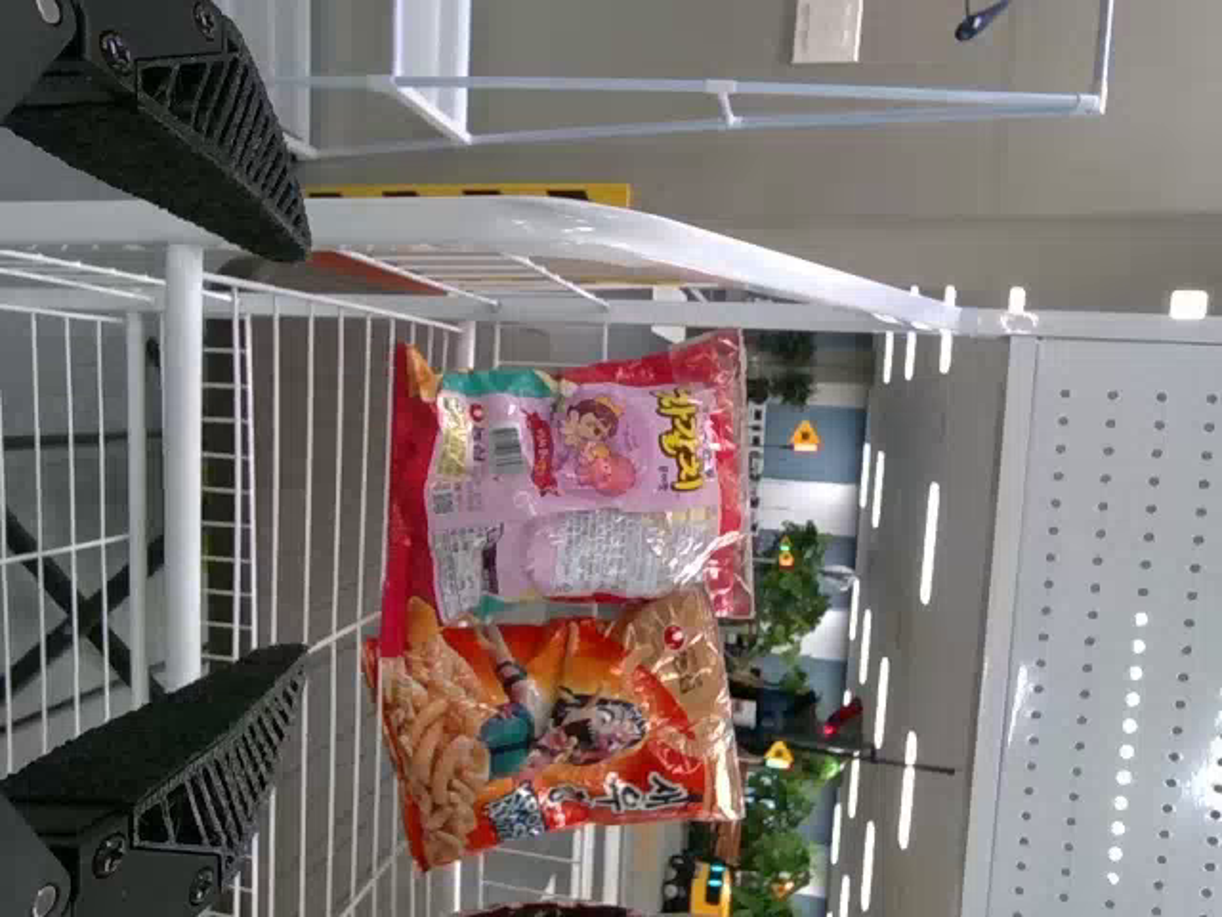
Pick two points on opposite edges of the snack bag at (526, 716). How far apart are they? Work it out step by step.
Physical size ≈ 20.1 cm
Opposite edges: (388, 739), (725, 685)
Size in pixels = √((725 - 388)² + (739 - 685)²) = 341 px
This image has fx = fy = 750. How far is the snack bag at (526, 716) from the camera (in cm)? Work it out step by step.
Depth = focal length · physical size / size in pixels = 750 · 20.1 / 341 = 44.2 cm
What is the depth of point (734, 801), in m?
0.478
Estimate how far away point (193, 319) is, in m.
0.267
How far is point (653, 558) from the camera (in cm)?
43.7
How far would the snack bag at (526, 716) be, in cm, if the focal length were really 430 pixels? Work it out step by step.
Depth = focal length · physical size / size in pixels = 430 · 20.1 / 341 = 25.3 cm
